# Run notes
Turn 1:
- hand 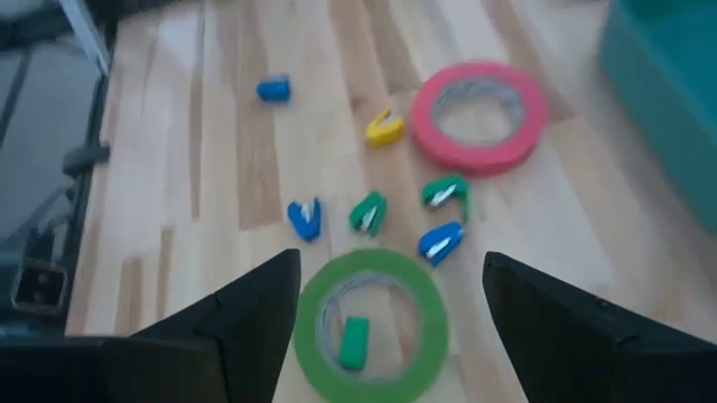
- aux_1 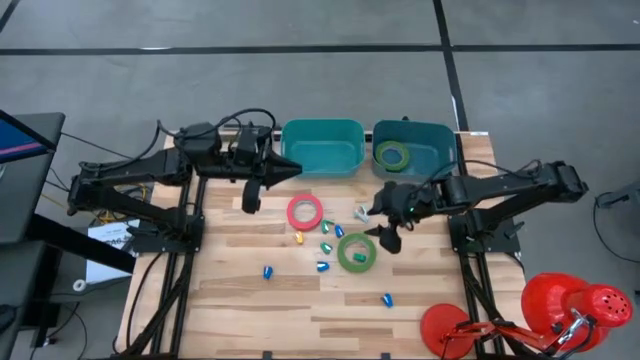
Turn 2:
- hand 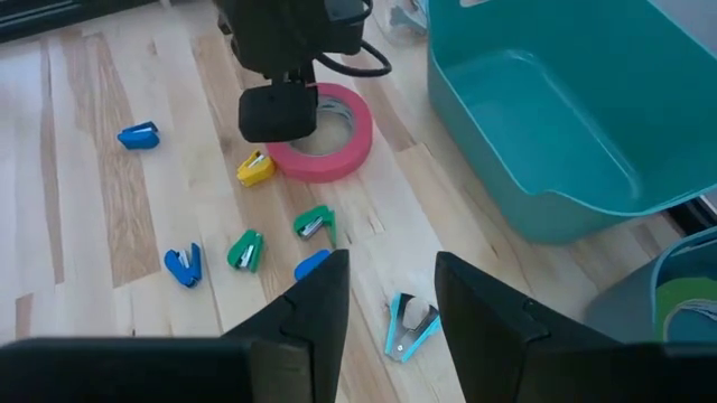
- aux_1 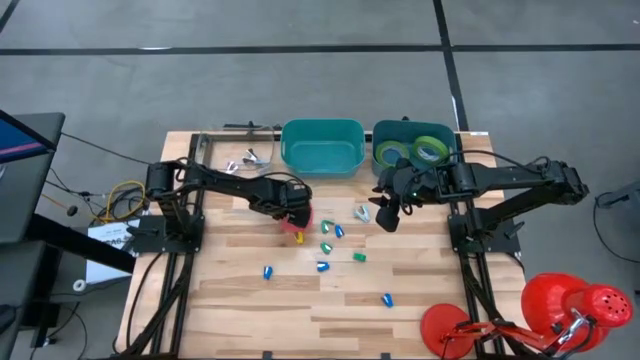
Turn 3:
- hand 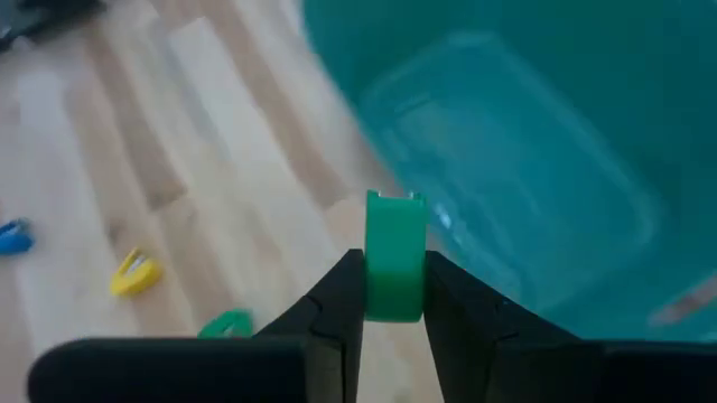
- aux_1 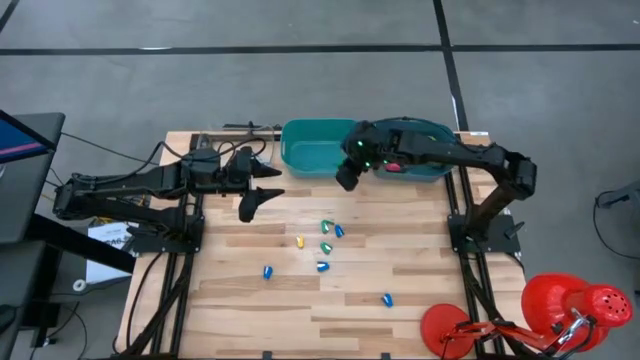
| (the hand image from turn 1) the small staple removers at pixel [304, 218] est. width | 3 cm |
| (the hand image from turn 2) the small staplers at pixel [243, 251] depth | 34 cm |
